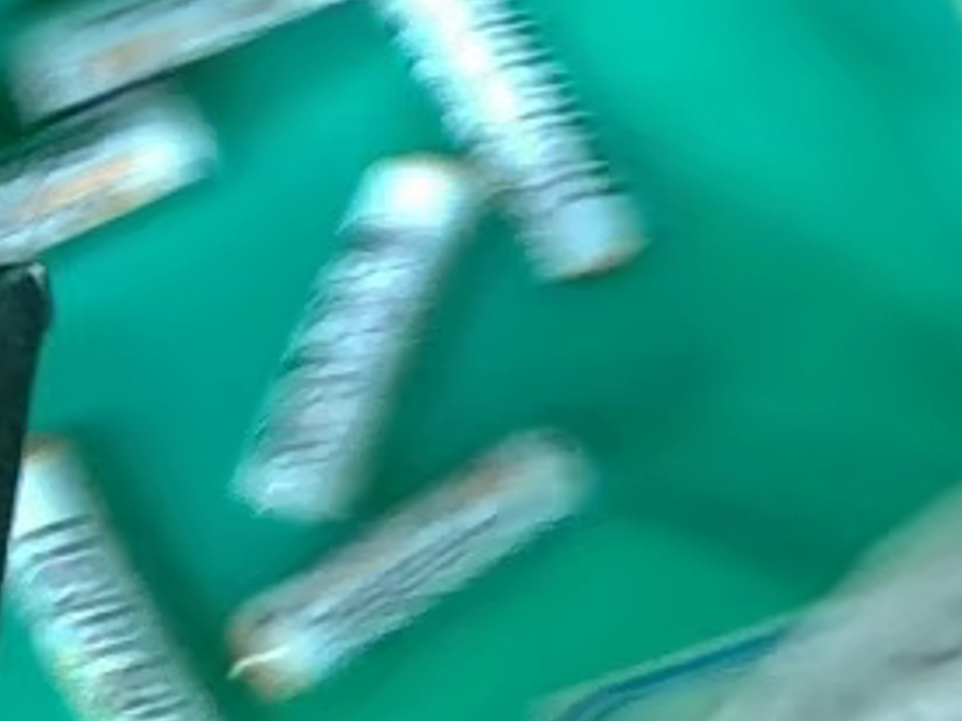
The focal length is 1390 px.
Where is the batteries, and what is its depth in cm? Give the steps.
Pixel: (348, 337)
Edges: (281, 517), (441, 156)
Size in the image = sqrt((441 - 281)**2 + (517 - 156)**2) = 395 px
Real size ~ 5.4 cm
Distance from the camera = focal length * real size / size in the image = 1390 * 5.4 / 395 = 19.0 cm
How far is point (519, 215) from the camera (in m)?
0.195
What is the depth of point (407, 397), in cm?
19.2
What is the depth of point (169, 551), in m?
0.182
